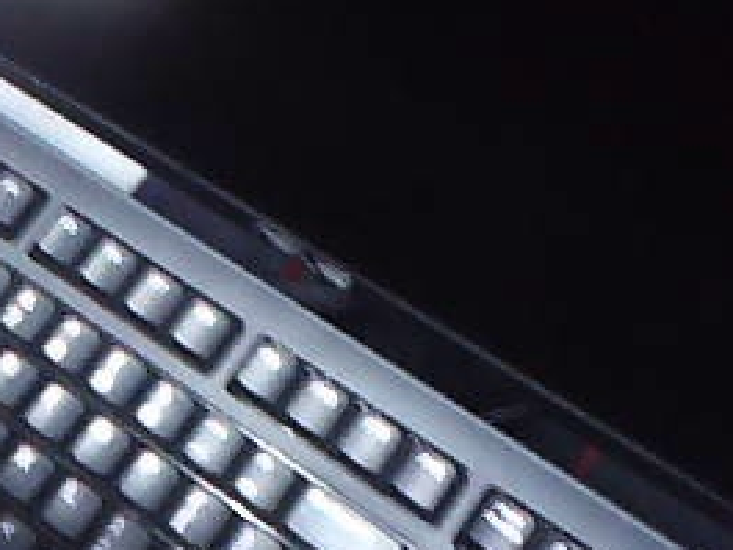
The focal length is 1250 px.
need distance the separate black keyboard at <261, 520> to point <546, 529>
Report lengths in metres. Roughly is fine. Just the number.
0.08
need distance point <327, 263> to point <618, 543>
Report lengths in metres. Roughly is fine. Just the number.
0.12
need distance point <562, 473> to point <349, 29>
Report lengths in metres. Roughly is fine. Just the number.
0.18
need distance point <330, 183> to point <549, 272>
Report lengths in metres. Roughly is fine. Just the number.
0.05
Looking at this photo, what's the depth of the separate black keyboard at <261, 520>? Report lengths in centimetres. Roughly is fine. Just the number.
36
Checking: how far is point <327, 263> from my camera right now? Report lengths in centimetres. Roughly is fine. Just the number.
29
